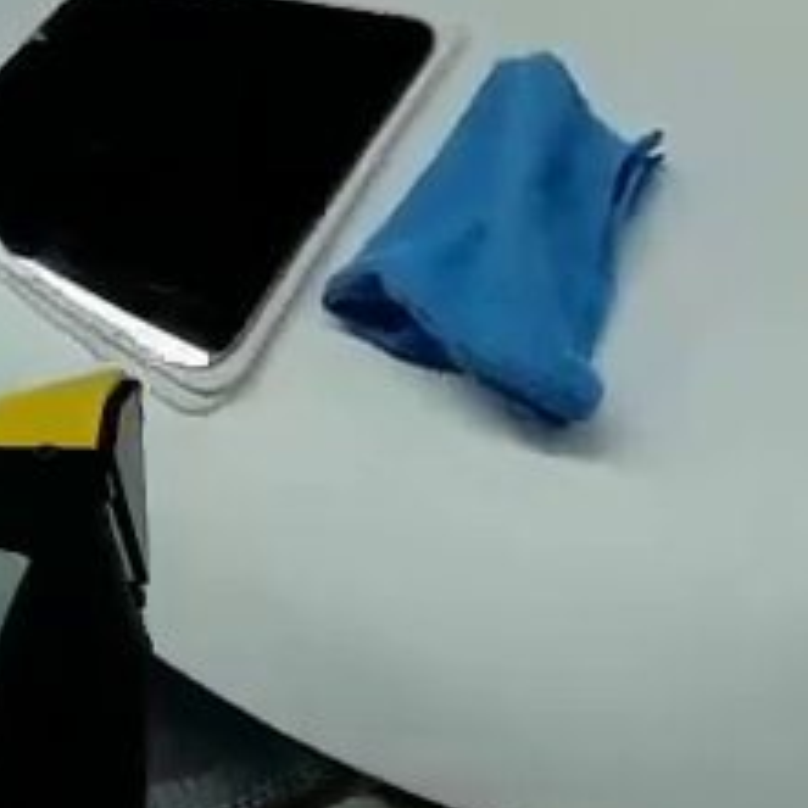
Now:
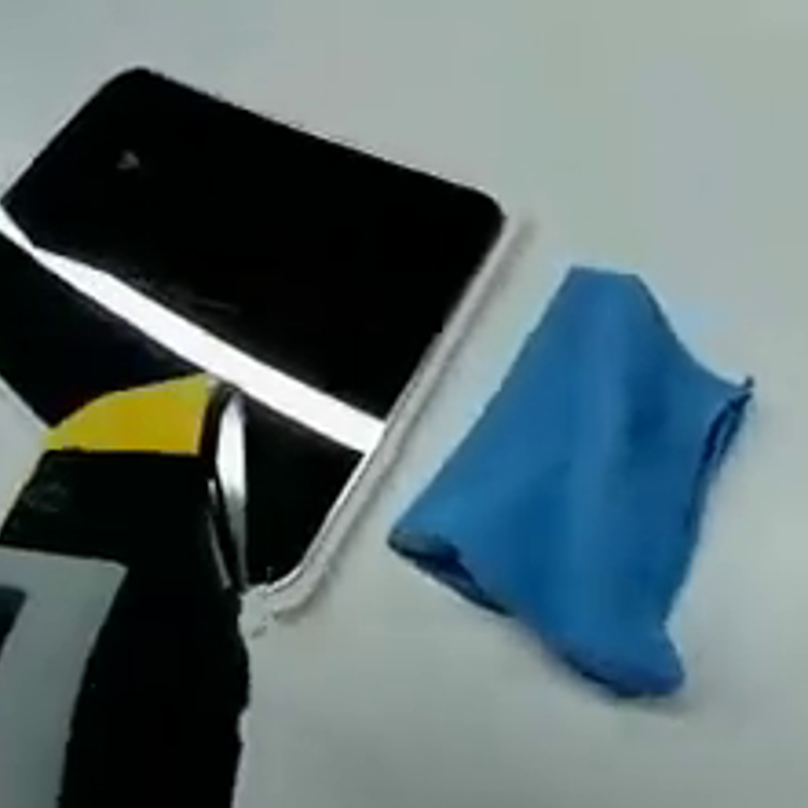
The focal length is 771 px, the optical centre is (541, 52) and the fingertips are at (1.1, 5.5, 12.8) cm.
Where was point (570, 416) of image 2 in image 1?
[489, 177]
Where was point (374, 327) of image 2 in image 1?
[316, 136]
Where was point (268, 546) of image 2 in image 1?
[209, 328]
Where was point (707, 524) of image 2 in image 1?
[623, 271]
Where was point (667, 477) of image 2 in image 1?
[579, 222]
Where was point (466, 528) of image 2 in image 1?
[396, 267]
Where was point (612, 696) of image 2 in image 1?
[532, 418]
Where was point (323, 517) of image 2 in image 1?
[258, 299]
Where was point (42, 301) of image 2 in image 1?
[12, 170]
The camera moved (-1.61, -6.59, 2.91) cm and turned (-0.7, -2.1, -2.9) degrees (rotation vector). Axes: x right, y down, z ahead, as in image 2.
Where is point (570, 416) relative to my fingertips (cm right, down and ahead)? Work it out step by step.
Same point in image 1: (489, 177)
Lens distortion: too large to triangulate
Depth ≈ 18.9 cm
Right of the camera ≈ 0.8 cm
Down from the camera ≈ 9.7 cm
Offset = (right, down, depth) - fingertips = (0.8, 9.7, 18.9) - (1.1, 5.5, 12.8) = (-0.3, 4.2, 6.1) cm
Between the fingers? no
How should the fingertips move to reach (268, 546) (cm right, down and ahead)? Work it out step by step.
Same point in image 1: (209, 328)
Lens distortion: too large to triangulate
Depth ≈ 17.5 cm
Right of the camera ≈ -7.7 cm
Down from the camera ≈ 14.0 cm
Offset = (right, down, depth) - fingertips = (-7.7, 14.0, 17.5) - (1.1, 5.5, 12.8) = (-8.8, 8.5, 4.7) cm
Between the fingers? no
